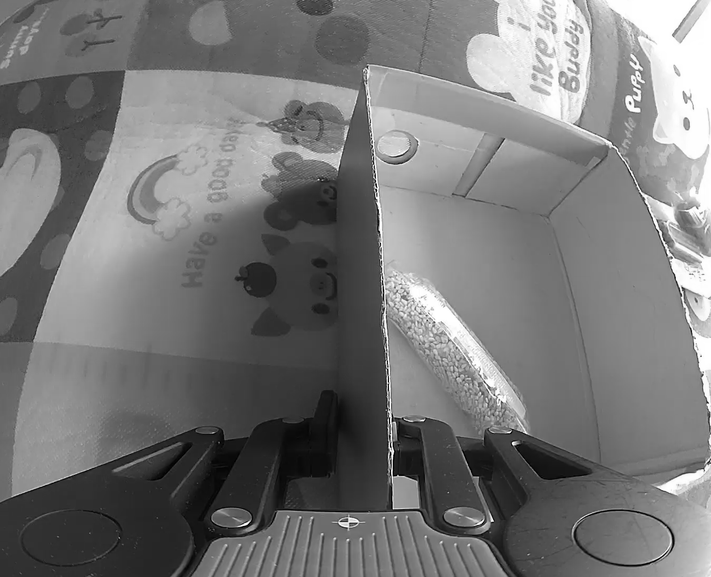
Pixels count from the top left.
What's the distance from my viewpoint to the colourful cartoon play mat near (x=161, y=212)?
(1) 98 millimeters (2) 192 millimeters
2
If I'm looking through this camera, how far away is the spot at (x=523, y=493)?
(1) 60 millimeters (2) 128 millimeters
1
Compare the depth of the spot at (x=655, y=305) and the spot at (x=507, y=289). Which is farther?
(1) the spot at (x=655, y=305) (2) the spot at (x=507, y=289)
2
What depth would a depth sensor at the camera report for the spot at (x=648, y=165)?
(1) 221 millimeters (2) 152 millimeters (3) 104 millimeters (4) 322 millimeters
4
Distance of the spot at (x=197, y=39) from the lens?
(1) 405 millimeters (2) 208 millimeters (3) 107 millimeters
2
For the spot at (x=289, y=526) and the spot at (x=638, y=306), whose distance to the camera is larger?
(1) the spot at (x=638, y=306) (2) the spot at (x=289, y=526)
1
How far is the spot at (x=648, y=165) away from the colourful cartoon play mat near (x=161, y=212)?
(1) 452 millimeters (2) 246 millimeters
1
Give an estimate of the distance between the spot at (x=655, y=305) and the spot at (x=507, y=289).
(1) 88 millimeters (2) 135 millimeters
1
